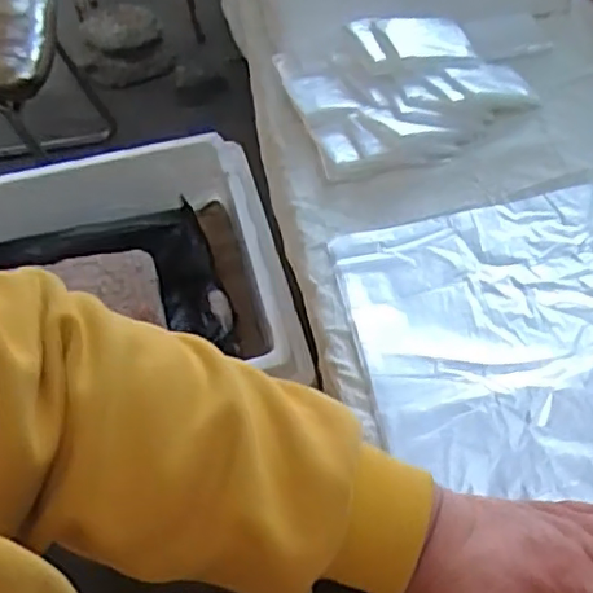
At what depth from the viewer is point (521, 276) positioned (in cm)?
51.7

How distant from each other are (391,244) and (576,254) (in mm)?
142

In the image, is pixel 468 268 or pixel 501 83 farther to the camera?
pixel 501 83

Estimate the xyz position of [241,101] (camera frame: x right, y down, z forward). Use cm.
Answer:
(-10.4, -39.8, 154.1)

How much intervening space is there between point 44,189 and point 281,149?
0.859 ft

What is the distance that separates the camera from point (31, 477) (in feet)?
1.033

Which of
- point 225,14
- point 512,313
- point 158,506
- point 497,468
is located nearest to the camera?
point 158,506

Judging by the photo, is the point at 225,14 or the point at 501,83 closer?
the point at 501,83

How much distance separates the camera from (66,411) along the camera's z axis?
0.327 metres

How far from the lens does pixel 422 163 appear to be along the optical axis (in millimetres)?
600

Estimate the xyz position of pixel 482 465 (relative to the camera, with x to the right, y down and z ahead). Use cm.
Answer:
(11.4, 10.4, 42.7)

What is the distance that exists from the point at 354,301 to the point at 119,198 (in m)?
0.353

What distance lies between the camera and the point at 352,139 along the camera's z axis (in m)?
0.614

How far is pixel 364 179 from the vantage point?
1.987 ft

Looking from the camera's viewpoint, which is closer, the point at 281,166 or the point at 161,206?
the point at 281,166

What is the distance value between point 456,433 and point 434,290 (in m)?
0.123

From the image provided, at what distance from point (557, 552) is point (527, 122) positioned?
0.415 meters

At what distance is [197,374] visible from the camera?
0.353m

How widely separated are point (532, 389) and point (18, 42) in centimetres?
98.1

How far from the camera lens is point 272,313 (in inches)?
24.44

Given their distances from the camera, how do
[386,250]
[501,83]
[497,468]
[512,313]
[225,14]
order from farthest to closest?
1. [225,14]
2. [501,83]
3. [386,250]
4. [512,313]
5. [497,468]

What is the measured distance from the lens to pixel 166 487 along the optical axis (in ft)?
1.074

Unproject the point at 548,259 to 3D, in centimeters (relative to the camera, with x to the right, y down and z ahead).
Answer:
(19.1, -2.8, 52.4)
